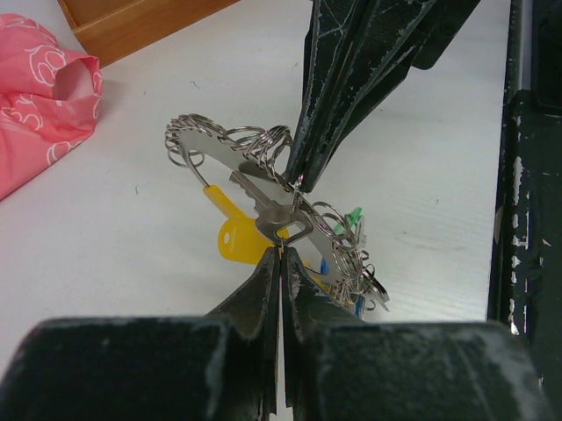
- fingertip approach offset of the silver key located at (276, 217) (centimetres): 1.4
